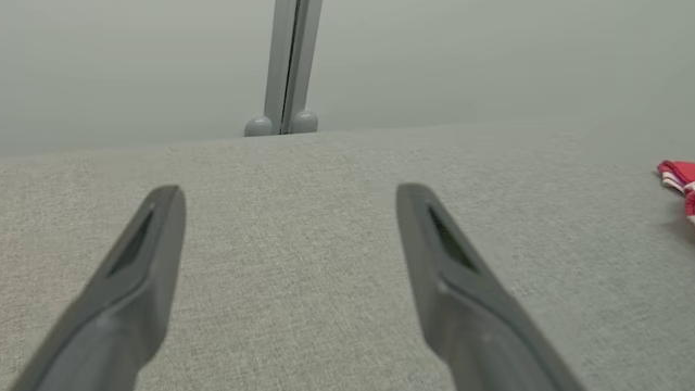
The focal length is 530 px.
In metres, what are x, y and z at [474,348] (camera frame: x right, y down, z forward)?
(0.016, 0.020, 0.075)

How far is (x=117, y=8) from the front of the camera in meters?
0.52

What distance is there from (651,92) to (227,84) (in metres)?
0.76

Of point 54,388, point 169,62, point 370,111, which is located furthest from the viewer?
point 370,111

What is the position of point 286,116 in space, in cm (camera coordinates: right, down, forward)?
(-8.4, -10.5, 71.1)

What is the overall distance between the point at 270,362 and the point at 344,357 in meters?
0.03

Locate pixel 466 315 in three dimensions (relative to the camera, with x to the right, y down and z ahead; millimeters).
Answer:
(16, 16, 78)

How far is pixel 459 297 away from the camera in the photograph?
80 millimetres

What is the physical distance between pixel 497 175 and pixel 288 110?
0.37m

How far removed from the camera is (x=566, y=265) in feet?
1.07

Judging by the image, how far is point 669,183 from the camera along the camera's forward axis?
440 millimetres

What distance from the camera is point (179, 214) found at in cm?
9.8

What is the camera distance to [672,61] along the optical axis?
0.93m

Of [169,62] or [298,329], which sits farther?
[169,62]

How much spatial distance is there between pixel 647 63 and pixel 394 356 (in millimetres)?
875

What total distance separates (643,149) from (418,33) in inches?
12.68

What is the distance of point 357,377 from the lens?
0.24 m

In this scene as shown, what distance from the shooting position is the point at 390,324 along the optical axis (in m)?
0.27

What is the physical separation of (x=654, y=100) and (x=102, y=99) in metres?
0.92

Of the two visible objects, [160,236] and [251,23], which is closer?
[160,236]

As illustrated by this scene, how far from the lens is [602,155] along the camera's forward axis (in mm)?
474

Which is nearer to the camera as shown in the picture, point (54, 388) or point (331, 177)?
point (54, 388)

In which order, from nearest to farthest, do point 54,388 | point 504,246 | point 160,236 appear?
point 54,388, point 160,236, point 504,246
